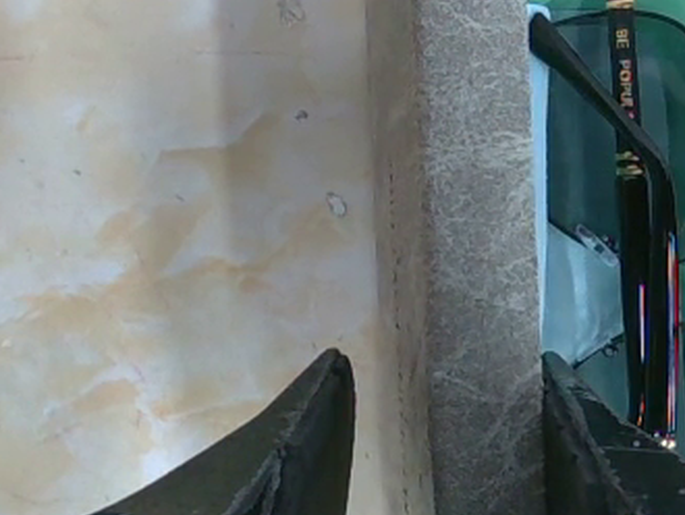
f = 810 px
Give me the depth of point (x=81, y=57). That's 19.3 centimeters.
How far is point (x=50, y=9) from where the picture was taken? Maybe 19.2 centimeters.
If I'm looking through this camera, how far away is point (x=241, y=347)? That's 19.6 centimeters.
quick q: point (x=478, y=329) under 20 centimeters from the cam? Yes
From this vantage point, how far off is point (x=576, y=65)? Somewhere near 17.5 centimeters.
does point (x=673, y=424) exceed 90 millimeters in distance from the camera Yes
